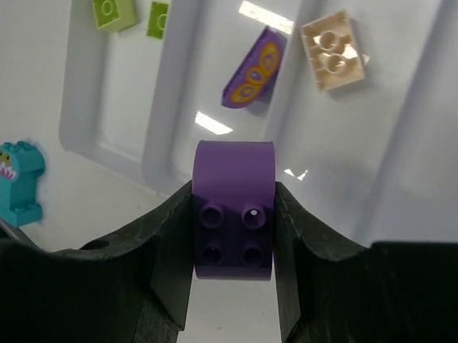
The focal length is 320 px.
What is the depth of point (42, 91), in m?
0.39
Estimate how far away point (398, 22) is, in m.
0.21
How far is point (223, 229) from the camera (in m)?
0.13
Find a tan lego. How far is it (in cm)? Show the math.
Position in the image: (333, 50)
Endpoints: (321, 18), (344, 85)
Size in pixels = sqrt((344 - 321)^2 + (85 - 18)^2) = 71 px
Physical size ≈ 4.7 cm
Depth = focal length * physical size / size in pixels = 320 * 4.7 / 71 = 21.2 cm
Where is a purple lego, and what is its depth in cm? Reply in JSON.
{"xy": [233, 208], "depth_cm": 12.4}
